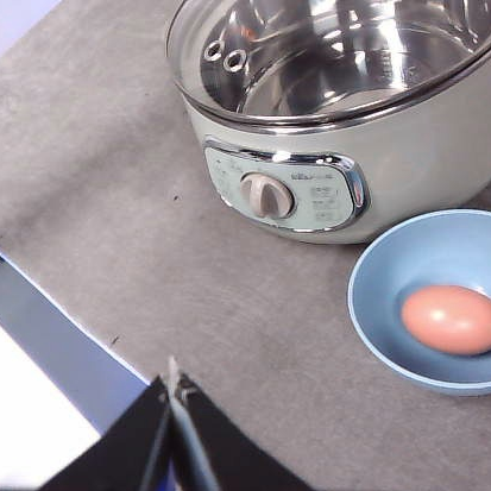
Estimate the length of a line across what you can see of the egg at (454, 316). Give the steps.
Physical size ≈ 4.2 cm
Edge pixels: (445, 352), (462, 287)
Apparent size = √((462 − 445)² + (352 − 287)²) = 67 px
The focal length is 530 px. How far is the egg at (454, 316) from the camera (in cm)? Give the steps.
Depth = focal length × physical size / apparent size = 530 × 4.2 / 67 = 33.2 cm
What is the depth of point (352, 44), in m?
0.45
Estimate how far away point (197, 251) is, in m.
0.47
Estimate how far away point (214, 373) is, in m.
0.40
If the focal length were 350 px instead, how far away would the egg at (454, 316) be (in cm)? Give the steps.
Depth = focal length × physical size / apparent size = 350 × 4.2 / 67 = 21.9 cm
